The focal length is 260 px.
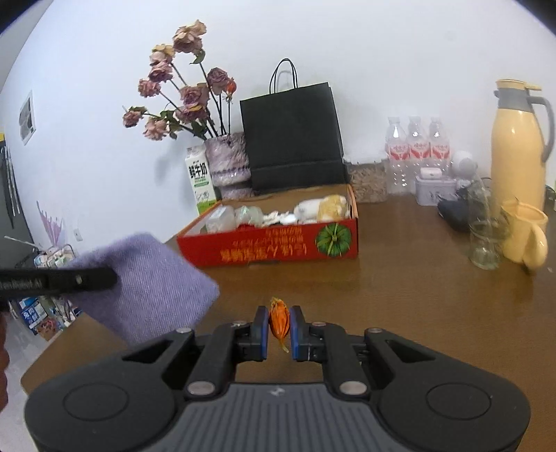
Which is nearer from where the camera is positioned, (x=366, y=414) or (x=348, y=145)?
(x=366, y=414)

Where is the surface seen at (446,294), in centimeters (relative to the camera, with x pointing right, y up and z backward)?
(21.7, -5.7, -28.2)

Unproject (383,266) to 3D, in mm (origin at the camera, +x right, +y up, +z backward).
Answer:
(160, -25, -372)

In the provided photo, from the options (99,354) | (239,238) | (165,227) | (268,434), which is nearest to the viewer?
(268,434)

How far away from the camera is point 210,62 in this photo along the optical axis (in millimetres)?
653

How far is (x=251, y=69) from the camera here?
0.639 m

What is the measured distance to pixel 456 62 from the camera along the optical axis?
1.450 feet

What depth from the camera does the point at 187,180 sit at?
0.897 metres

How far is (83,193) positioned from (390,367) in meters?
1.588

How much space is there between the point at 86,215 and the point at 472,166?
1.785 meters

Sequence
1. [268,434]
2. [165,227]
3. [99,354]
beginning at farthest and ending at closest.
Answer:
[165,227] > [99,354] > [268,434]

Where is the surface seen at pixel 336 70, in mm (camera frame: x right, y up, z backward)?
(161, 500, -580)

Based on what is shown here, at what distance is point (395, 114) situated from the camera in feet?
1.933

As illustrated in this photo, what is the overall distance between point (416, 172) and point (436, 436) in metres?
0.707

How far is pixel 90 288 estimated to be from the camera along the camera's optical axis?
0.174 meters

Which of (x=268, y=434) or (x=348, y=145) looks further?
(x=348, y=145)

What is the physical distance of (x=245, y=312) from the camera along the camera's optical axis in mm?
340

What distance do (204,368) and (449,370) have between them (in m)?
0.068

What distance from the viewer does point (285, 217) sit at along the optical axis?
596 mm

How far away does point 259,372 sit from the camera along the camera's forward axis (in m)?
0.244

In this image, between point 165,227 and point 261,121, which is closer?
point 261,121

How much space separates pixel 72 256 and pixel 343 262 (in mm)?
1839

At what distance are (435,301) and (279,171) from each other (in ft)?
1.685
